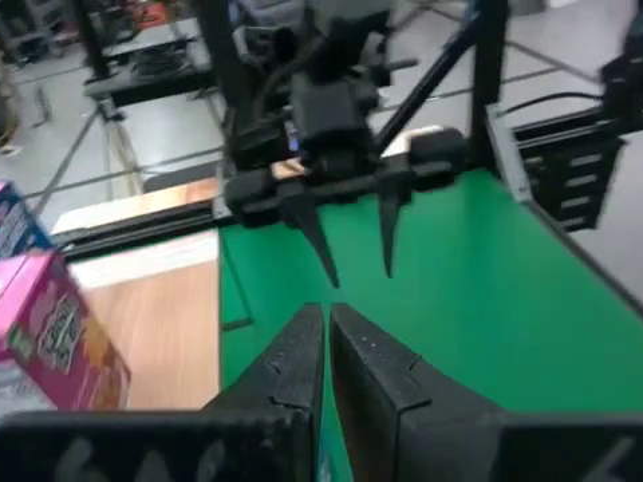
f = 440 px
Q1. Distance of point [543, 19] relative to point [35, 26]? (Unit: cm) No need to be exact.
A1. ~524 cm

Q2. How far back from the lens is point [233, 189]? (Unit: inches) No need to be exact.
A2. ~13 in

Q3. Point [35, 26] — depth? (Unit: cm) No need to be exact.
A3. ~470 cm

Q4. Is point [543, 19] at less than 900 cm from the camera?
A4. yes

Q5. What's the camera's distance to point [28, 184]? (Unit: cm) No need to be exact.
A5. ~287 cm

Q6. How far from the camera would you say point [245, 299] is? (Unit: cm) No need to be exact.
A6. ~56 cm

